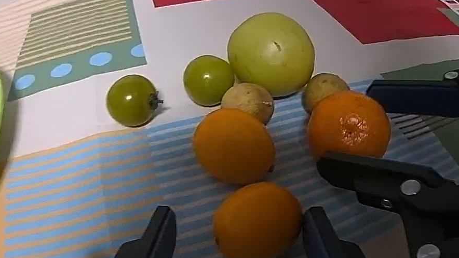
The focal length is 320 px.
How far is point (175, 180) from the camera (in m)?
0.15
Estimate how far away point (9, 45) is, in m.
0.23
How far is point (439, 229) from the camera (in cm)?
8.2
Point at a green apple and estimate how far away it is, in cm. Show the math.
Location: (269, 48)
Edge pixels: (232, 33), (312, 71)
Size in the image = √((312 − 232)² + (71 − 33)²) = 89 px
Real size ≈ 5.0 cm
Distance from the camera = focal length × real size / size in the image = 320 × 5.0 / 89 = 18.0 cm
